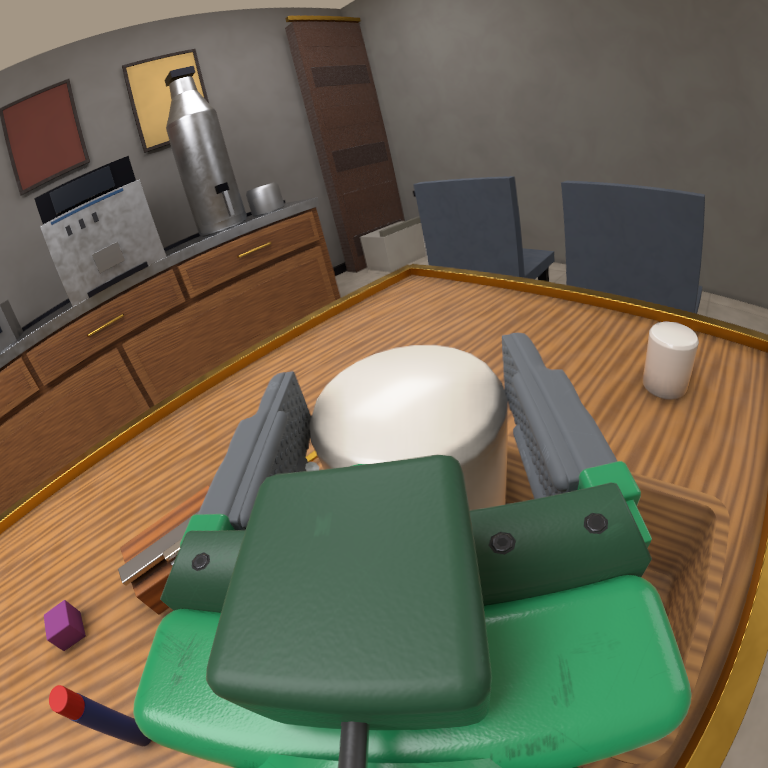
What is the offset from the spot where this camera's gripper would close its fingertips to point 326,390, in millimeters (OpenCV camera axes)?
(-32, 4, 11)

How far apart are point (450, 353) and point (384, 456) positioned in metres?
0.064

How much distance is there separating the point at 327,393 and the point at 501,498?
0.090 meters

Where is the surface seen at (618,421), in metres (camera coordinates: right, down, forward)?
(0.332, 0.053, 0.490)

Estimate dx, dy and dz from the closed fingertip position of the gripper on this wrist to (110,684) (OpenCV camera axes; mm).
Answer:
(-329, 355, 129)

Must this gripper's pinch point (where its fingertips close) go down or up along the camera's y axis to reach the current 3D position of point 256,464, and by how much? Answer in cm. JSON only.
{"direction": "down", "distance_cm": 2.5}

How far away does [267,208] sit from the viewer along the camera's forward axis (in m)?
2.610

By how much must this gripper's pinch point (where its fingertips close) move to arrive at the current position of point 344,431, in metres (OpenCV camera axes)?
(-0.022, 0.018, -0.013)

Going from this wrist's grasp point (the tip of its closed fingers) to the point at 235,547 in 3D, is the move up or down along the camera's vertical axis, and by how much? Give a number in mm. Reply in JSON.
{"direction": "down", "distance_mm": 35}

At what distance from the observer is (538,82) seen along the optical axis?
7.452 feet

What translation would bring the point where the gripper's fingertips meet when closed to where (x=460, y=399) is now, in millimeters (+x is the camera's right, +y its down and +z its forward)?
(22, 7, -13)

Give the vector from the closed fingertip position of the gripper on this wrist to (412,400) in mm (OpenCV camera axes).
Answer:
(4, 7, -7)

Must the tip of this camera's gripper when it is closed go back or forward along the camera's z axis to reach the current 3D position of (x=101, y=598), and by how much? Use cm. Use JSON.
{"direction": "forward", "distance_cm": 23.8}

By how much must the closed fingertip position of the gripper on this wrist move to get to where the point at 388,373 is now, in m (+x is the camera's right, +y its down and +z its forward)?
(-0.005, -0.004, 0.012)

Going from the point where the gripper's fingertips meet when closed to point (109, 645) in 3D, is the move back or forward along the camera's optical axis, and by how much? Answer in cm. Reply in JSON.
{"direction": "forward", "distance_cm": 17.6}

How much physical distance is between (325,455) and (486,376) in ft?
0.229

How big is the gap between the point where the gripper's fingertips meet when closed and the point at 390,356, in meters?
0.026

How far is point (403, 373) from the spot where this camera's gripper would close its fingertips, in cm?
1.0

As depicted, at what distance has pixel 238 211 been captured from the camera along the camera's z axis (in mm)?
2465

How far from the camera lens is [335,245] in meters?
3.934
